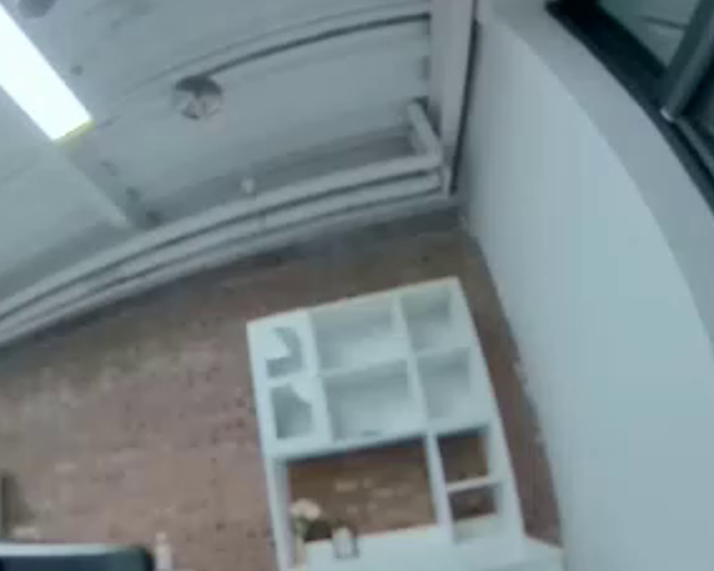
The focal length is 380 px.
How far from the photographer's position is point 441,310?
1969 millimetres

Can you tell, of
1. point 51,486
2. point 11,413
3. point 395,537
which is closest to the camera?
point 395,537

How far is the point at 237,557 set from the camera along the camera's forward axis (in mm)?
1501

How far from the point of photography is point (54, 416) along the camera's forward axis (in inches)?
76.68

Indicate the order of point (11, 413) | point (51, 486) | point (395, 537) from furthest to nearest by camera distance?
point (11, 413) → point (51, 486) → point (395, 537)

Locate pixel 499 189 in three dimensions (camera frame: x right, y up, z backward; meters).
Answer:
(0.690, 0.480, -1.920)

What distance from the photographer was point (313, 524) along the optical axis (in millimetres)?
1577

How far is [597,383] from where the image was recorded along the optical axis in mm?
1284

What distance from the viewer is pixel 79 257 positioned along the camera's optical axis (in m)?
2.374

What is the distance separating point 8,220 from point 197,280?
4.366 ft

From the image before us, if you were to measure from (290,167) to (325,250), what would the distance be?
562mm

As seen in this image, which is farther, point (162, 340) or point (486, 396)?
point (162, 340)

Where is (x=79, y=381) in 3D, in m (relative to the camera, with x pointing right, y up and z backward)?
(-1.862, -0.547, -2.058)

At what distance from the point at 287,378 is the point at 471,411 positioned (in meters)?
0.878

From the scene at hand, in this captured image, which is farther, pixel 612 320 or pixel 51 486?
pixel 51 486

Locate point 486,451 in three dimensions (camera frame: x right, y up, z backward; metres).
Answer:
(0.629, -0.730, -1.635)

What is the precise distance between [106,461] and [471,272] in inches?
96.45

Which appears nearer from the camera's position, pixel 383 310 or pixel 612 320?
pixel 612 320

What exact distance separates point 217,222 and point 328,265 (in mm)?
676

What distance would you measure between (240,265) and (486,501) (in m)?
1.932

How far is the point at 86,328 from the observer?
2253 mm

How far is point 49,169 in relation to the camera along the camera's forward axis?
1.768 m

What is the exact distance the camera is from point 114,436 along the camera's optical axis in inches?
73.07
